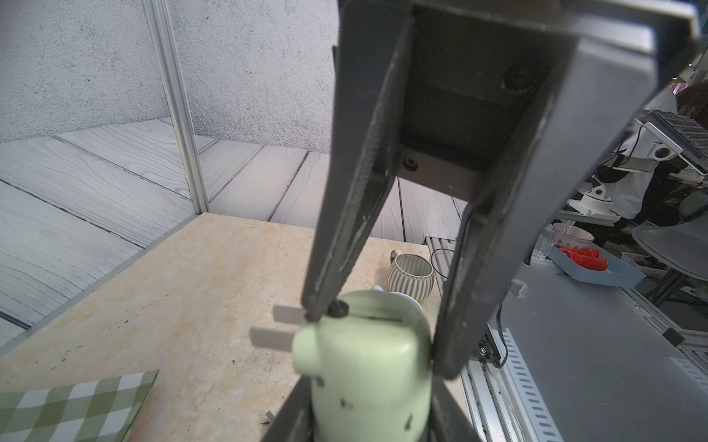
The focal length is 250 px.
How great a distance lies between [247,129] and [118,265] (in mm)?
416

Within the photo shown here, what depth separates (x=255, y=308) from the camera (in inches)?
18.64

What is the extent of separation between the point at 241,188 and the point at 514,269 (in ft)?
2.64

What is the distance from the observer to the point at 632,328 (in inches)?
22.23

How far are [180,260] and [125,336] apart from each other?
7.47 inches

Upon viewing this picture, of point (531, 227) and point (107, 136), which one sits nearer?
point (531, 227)

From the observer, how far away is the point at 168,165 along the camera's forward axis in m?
0.63

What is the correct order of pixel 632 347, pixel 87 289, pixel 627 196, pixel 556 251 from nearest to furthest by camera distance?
1. pixel 87 289
2. pixel 632 347
3. pixel 556 251
4. pixel 627 196

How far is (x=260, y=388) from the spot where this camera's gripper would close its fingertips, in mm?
343

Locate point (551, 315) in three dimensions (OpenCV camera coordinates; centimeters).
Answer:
(42.9, 17.3, 56.3)

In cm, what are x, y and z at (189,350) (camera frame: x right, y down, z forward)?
(-27.4, 17.3, 39.1)

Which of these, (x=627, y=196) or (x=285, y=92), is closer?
(x=285, y=92)

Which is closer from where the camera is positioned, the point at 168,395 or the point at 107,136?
the point at 168,395

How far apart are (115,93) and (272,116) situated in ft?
1.00

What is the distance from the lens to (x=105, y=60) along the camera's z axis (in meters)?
0.48

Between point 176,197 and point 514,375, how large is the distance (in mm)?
865

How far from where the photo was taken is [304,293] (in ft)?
0.23

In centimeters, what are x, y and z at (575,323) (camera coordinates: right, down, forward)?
(47.8, 18.6, 55.5)

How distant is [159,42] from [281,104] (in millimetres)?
277

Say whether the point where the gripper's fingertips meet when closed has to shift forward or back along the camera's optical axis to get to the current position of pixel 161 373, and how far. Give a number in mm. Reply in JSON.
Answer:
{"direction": "forward", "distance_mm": 263}

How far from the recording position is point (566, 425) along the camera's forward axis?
14.64 inches

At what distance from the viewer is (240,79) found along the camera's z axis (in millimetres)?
620

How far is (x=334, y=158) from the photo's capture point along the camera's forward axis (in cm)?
6.5

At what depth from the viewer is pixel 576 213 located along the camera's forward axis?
1.07m

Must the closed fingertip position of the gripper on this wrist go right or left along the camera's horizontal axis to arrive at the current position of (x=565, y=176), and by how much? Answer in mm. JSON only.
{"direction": "right", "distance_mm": 44}

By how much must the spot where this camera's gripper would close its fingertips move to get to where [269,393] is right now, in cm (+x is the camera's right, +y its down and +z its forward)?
(-13.5, 16.3, 25.8)

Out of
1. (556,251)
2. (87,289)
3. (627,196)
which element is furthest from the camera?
(627,196)
